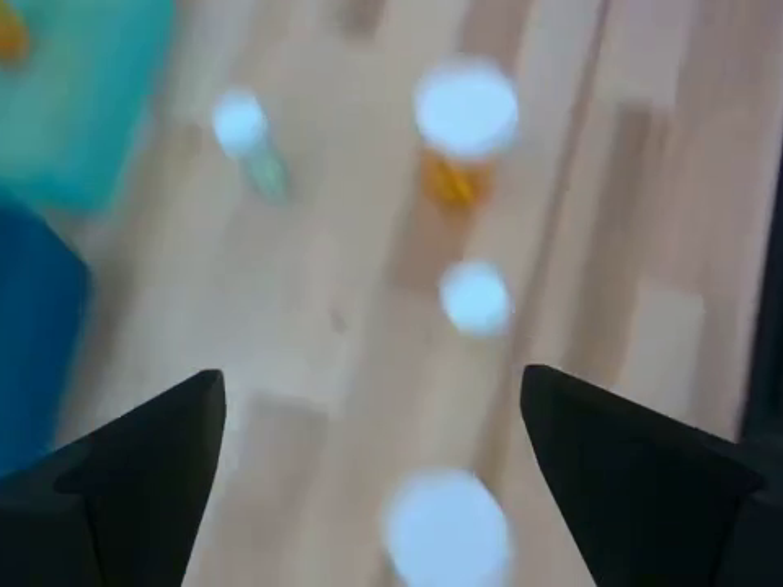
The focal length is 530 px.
**Question:** What is the remaining forward travel for the fingers to reach the white cap at (x=467, y=106)?
**Answer:** Around 6.6 inches to go.

**Question:** Please tell me the depth of the bottle at (x=238, y=116) as seen from the camera.
**Answer:** It's about 10.7 inches away.

**Question:** Is the white cap at (x=467, y=106) on the left or right of the gripper as seen in the photo?
**Answer:** Right, no doubt.

**Question:** How far does the bottle at (x=238, y=116) sit to either side of the jaws?
**Answer:** 2.1 inches to the left to line up with the bottle at (x=238, y=116).

